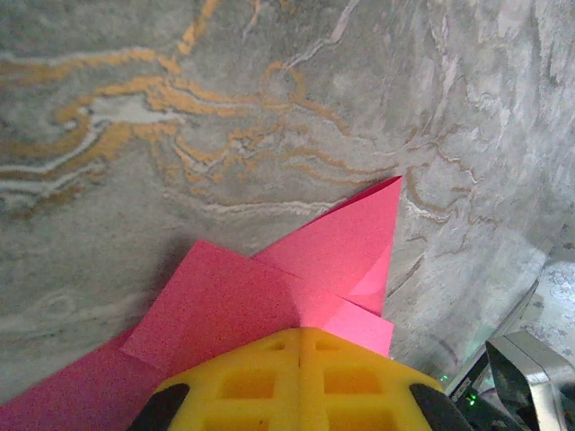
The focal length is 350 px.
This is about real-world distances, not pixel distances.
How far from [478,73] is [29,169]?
0.116 metres

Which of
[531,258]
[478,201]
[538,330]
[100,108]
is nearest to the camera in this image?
[100,108]

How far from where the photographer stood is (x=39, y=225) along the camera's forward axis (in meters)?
0.041

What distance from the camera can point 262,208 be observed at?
0.066 metres

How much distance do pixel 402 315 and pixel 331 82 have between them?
0.113m

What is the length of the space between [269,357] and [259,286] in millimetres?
16

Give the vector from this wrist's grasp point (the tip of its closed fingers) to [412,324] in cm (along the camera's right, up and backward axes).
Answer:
(5.6, -1.6, -7.2)

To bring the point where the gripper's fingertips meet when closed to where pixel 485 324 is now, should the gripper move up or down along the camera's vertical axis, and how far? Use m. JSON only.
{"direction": "down", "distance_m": 0.071}

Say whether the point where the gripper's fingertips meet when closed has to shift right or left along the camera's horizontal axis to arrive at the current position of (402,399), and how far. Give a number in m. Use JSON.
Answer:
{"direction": "right", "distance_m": 0.017}

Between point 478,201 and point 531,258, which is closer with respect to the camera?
point 478,201

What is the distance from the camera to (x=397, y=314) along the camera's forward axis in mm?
144

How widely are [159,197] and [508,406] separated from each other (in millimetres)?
236

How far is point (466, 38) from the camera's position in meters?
0.093

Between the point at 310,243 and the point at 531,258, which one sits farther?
the point at 531,258

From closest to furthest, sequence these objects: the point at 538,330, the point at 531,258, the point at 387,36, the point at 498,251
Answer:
1. the point at 387,36
2. the point at 498,251
3. the point at 531,258
4. the point at 538,330

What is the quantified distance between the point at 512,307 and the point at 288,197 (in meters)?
0.488

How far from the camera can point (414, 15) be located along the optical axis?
0.074m

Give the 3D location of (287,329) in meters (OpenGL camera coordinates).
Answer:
(-0.001, -0.028, -0.087)

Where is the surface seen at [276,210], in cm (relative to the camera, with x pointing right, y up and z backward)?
(-0.3, 0.1, -6.9)

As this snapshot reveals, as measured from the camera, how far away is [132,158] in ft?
0.150

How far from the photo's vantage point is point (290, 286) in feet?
0.255

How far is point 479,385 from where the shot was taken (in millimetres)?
415

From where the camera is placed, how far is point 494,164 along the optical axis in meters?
0.154

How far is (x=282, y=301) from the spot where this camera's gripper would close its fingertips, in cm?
2.3

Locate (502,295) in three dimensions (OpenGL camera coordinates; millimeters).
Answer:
(205, -78, -340)

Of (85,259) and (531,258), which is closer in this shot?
(85,259)

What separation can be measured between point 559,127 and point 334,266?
21.3 centimetres
